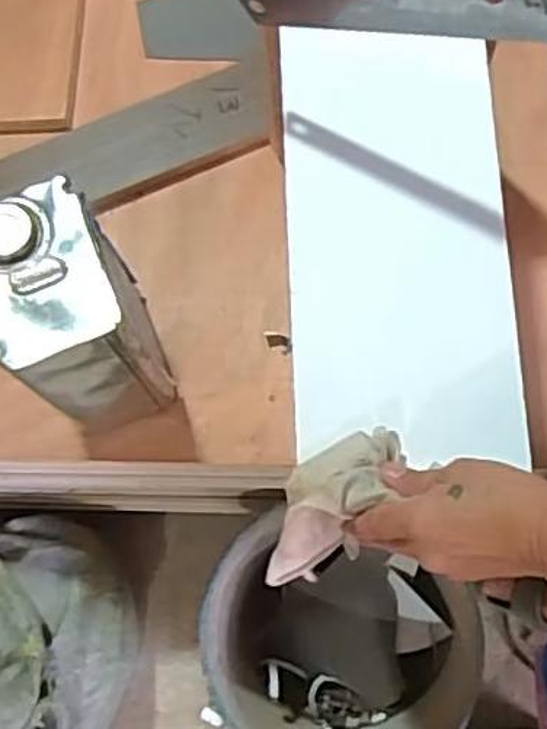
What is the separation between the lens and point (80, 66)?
996 millimetres

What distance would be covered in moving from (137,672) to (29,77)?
2.585ft

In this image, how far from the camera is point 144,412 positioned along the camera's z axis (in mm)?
861

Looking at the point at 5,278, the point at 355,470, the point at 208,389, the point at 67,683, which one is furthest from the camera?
the point at 67,683

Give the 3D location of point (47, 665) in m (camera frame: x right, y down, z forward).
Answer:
(-0.269, 0.355, 0.986)

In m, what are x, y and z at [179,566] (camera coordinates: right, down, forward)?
(-0.145, 0.307, 1.272)

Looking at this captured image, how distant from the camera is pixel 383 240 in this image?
611mm

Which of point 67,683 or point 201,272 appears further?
point 67,683

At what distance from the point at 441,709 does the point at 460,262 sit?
28.03 inches

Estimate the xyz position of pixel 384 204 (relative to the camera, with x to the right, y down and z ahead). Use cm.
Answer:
(8.3, -12.1, 61.3)

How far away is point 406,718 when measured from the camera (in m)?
1.079

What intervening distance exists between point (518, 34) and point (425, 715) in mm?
879

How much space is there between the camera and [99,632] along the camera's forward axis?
1.059 meters

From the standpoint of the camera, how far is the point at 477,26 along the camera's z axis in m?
0.492

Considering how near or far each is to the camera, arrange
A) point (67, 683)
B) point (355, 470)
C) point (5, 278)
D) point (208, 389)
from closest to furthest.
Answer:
point (355, 470)
point (5, 278)
point (208, 389)
point (67, 683)

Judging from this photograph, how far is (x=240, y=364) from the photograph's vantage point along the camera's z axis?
2.855 feet

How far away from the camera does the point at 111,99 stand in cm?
97.6

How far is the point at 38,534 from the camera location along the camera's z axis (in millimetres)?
1067

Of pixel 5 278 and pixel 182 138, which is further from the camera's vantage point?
pixel 182 138

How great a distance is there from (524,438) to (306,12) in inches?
12.75

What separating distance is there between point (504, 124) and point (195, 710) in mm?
880

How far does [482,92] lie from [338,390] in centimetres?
25.7

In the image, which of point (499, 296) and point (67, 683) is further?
point (67, 683)
